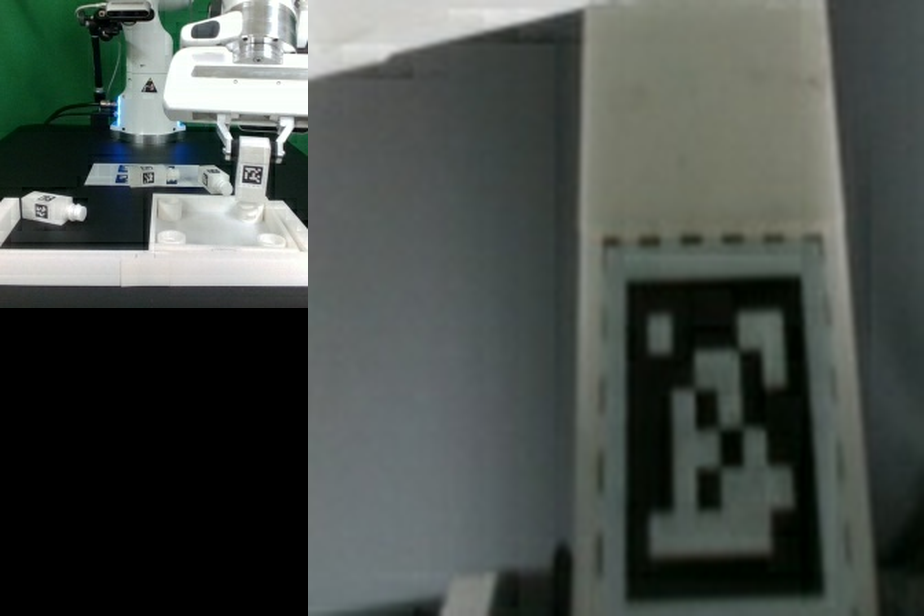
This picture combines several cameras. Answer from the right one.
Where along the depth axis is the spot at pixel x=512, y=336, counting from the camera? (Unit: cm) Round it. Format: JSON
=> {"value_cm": 32}
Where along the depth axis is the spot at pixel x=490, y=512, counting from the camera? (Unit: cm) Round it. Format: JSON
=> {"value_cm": 42}
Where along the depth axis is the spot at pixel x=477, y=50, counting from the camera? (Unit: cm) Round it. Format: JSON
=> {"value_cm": 23}
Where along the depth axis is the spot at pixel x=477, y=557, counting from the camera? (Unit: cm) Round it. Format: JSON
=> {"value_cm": 46}
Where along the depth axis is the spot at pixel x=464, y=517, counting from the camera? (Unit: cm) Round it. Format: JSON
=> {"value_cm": 43}
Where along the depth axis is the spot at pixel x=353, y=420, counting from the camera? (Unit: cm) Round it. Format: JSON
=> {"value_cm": 36}
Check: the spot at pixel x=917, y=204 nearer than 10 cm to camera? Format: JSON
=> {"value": false}
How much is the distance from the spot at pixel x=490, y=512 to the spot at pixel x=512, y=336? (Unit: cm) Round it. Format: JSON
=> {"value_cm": 12}
